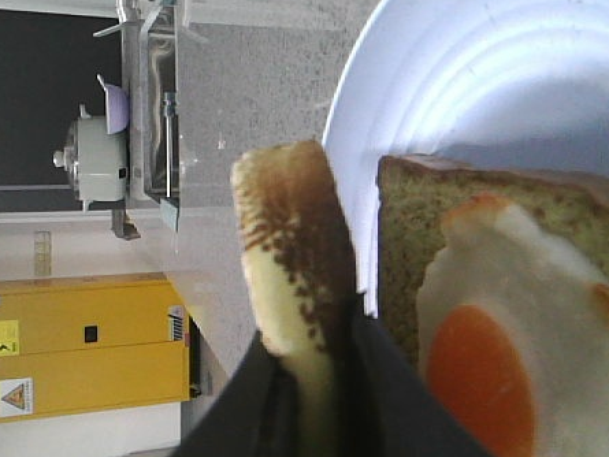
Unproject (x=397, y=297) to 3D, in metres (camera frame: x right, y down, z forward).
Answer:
(0.028, 0.021, 0.205)

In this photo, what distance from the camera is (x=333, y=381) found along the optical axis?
0.10m

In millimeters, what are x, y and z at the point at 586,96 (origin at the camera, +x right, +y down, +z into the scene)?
(68, -32, 163)

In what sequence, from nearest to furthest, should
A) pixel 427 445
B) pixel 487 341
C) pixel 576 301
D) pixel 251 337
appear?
pixel 427 445, pixel 576 301, pixel 487 341, pixel 251 337

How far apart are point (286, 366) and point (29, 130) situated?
202.4cm

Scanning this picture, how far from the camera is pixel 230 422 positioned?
8.4 cm

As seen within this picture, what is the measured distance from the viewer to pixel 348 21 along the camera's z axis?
0.30 meters

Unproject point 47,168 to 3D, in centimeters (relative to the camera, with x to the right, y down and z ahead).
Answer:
(-74.6, -17.4, 196.1)

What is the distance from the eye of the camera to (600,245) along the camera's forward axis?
0.398ft

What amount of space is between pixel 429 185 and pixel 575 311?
69 mm

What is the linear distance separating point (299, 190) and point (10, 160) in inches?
79.61

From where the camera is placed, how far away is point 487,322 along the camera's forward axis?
0.14 meters

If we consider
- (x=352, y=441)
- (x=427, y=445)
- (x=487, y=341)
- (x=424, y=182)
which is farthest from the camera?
(x=424, y=182)

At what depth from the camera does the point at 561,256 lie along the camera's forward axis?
12.7 cm

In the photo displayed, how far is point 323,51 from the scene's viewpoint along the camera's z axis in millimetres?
329

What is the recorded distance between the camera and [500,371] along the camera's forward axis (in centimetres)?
13.9

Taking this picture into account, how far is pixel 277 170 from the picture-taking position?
4.24 inches

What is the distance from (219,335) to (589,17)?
21.72 inches

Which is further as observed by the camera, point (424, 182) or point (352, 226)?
point (352, 226)

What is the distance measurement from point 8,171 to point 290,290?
2.03 m

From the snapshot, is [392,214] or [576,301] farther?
[392,214]

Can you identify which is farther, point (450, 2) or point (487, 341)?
point (450, 2)
